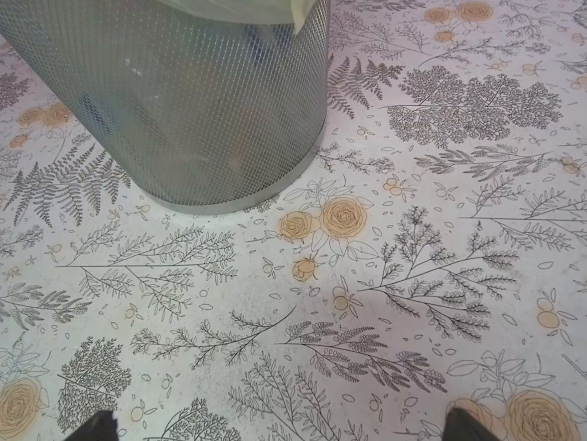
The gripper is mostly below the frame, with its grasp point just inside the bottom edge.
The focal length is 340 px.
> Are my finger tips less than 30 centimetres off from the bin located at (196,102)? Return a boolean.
true
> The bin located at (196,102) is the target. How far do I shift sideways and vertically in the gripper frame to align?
left by 4.6 centimetres, up by 6.6 centimetres
